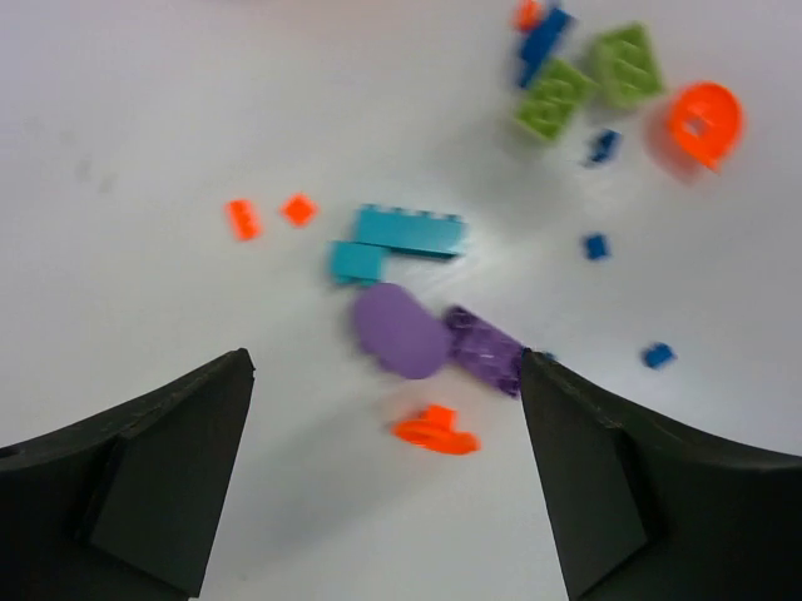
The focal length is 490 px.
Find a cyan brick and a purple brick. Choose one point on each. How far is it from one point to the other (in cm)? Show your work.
Cyan brick: at (407, 231), depth ≈ 28.3 cm
Purple brick: at (488, 352), depth ≈ 29.6 cm
Offset in the image plane ≈ 8.6 cm
Depth offset = 29.6 − 28.3 = 1.3 cm
Straight-line distance = √(offset in the image plane² + depth offset²) = √(8.6² + 1.3²) = 8.7 cm
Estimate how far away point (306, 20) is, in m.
0.310
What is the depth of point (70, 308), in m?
0.302
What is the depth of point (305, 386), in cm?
31.0
